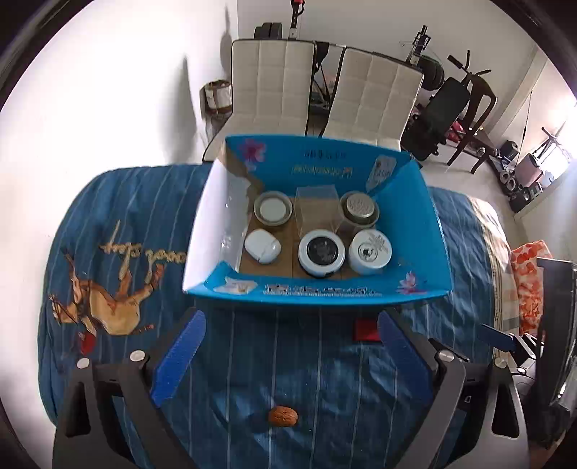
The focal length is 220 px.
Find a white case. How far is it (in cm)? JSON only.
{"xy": [262, 246], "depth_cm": 33.4}
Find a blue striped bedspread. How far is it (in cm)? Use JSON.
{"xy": [119, 224], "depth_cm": 35.3}
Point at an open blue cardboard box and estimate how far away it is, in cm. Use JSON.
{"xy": [429, 231], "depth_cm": 28.5}
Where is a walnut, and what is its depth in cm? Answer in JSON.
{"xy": [283, 416], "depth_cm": 23.8}
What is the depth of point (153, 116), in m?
0.653
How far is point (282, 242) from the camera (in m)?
0.364
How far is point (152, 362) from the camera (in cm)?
6.4
